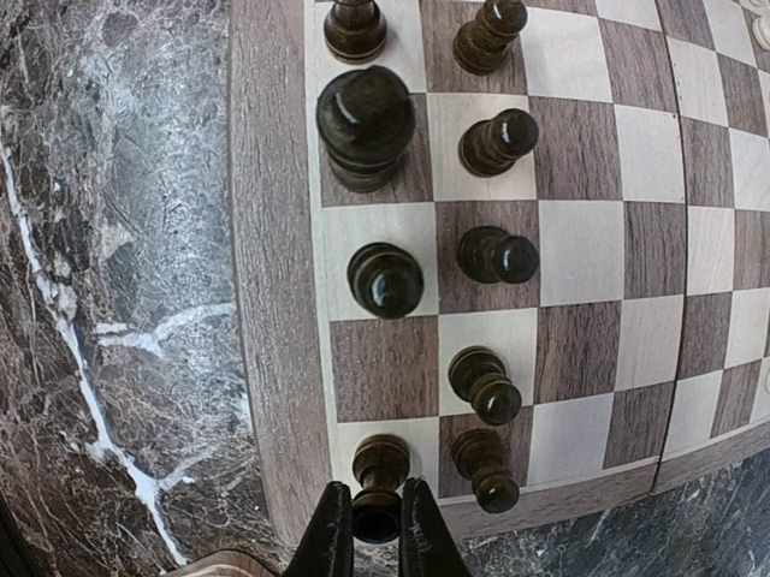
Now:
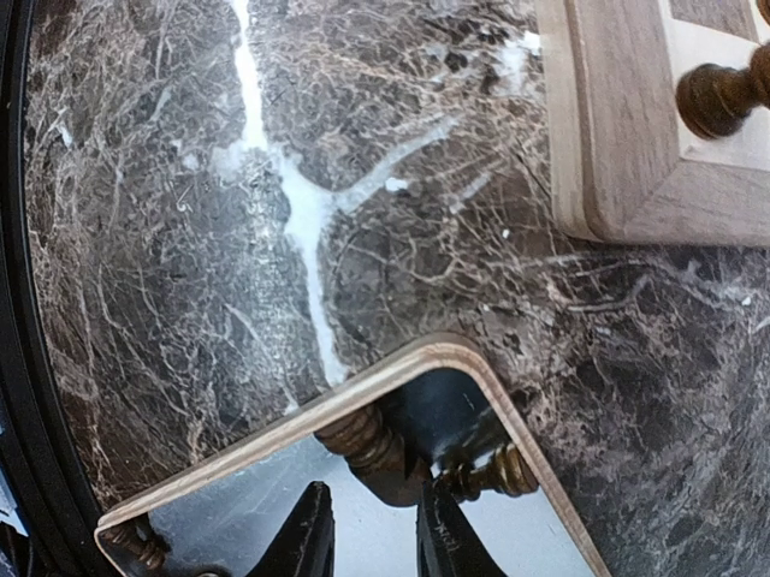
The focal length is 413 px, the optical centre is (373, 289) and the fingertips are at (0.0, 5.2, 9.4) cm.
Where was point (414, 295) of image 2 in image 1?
[211, 532]
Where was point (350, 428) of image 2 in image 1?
out of view
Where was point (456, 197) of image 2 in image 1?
[223, 489]
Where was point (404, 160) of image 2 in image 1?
[190, 467]
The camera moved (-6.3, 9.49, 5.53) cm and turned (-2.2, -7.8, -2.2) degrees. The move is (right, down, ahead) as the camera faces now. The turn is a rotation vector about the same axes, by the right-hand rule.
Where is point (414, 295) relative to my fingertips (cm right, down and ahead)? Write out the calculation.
In image 1: (211, 532)
Lens distortion: too large to triangulate
Depth ~ 10.5 cm
Right of the camera = (x - centre x) * depth / focal length = (414 - 373) * 10.5 / 413 = 1.0 cm
Down from the camera = (y - centre y) * depth / focal length = (295 - 289) * 10.5 / 413 = 0.2 cm
Offset = (right, down, depth) - fingertips = (1.0, 0.2, 10.5) - (0.0, 5.2, 9.4) = (1.0, -5.0, 1.1) cm
Between the fingers? no
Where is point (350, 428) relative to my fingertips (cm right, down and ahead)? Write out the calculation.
In image 1: out of view, so can't triangulate
Depth ~ 9.5 cm
Right of the camera = (x - centre x) * depth / focal length = (350 - 373) * 9.5 / 413 = -0.5 cm
Down from the camera = (y - centre y) * depth / focal length = (428 - 289) * 9.5 / 413 = 3.2 cm
Offset = (right, down, depth) - fingertips = (-0.5, 3.2, 9.5) - (0.0, 5.2, 9.4) = (-0.5, -2.0, 0.1) cm
Between the fingers? maybe
